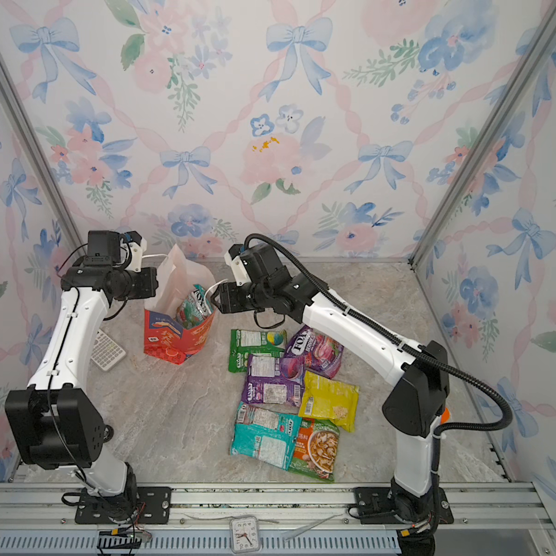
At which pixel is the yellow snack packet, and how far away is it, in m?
(321, 394), 0.882 m
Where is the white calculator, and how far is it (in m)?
(107, 352), 0.980 m
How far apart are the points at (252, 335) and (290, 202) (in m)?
0.44
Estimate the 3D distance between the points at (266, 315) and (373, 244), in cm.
48.4
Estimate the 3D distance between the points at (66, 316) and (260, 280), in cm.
33.9
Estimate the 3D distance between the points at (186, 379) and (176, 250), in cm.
35.0
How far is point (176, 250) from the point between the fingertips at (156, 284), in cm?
11.0
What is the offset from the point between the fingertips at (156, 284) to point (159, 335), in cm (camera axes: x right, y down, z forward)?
-0.3, 12.9, 4.0
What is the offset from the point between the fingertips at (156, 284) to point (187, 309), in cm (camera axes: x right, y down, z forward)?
6.0, 6.6, 11.6
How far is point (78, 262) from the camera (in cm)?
63.4
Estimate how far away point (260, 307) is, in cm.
70.4
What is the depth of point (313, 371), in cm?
94.0
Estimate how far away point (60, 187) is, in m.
1.04
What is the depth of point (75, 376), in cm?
45.8
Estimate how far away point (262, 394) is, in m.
0.90
